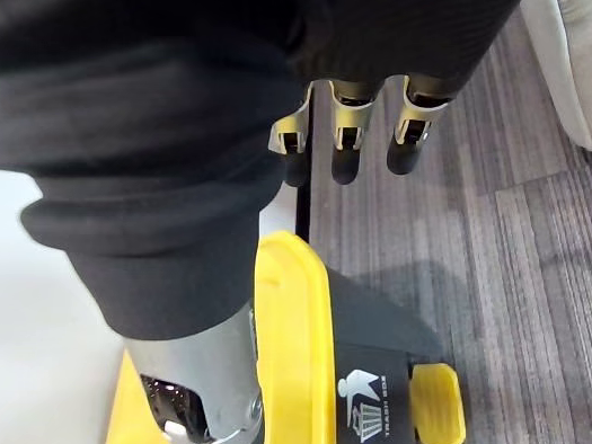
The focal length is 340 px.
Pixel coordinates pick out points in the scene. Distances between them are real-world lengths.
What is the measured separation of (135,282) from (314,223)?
2.714ft

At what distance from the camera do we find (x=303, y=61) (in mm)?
76

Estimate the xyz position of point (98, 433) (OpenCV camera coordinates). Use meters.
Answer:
(-0.256, 0.274, 0.420)

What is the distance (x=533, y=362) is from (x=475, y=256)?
18.5cm

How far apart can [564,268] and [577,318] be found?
74mm

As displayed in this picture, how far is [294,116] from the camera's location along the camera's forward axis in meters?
0.134

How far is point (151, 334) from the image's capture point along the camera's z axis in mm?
61

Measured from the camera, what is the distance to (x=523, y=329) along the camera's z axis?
0.509 metres

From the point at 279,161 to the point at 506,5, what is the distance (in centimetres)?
5.9

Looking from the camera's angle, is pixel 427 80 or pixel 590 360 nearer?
pixel 427 80

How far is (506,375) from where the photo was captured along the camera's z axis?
49.9cm

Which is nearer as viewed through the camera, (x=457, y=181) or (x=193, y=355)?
(x=193, y=355)

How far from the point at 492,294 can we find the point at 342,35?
1.954ft

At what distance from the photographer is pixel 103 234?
0.052 meters

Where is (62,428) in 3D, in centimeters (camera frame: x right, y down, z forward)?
(-28.5, 25.3, 39.5)

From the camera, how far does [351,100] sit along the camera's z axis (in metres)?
0.140

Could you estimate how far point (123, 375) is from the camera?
1.407ft

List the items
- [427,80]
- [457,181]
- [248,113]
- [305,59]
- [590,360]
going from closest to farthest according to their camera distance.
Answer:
[248,113] < [305,59] < [427,80] < [590,360] < [457,181]

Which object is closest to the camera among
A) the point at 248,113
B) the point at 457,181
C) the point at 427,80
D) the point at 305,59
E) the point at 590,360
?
the point at 248,113

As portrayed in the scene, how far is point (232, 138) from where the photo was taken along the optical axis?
5.3 cm

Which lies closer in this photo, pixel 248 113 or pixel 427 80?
pixel 248 113

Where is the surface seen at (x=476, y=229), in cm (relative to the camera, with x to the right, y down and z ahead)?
(32.3, 1.4, 61.2)

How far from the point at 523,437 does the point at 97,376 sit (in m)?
0.596
